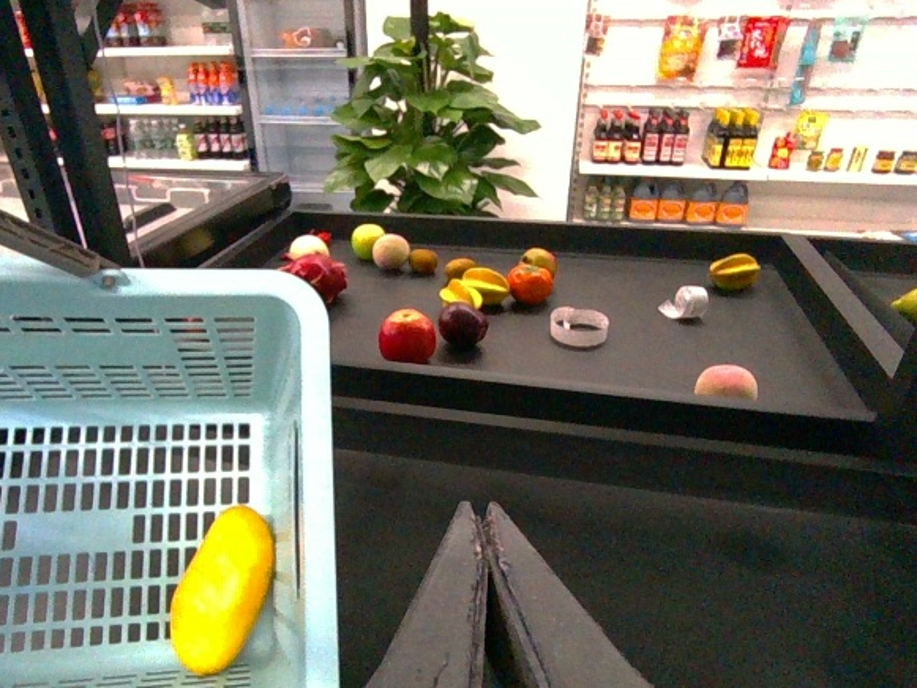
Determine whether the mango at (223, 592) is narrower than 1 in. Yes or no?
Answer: No
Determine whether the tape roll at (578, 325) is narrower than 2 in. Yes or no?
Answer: No
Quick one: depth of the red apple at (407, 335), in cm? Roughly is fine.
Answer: From where the picture was taken, the red apple at (407, 335) is about 100 cm away.
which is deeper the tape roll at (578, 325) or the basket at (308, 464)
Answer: In terms of distance to the camera, between the tape roll at (578, 325) and the basket at (308, 464) the larger belongs to the tape roll.
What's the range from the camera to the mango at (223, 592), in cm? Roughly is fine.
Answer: Seen from the camera, the mango at (223, 592) lies at a depth of 45 cm.
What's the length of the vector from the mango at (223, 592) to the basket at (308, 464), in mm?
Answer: The Euclidean distance from the mango at (223, 592) to the basket at (308, 464) measures 162 mm.
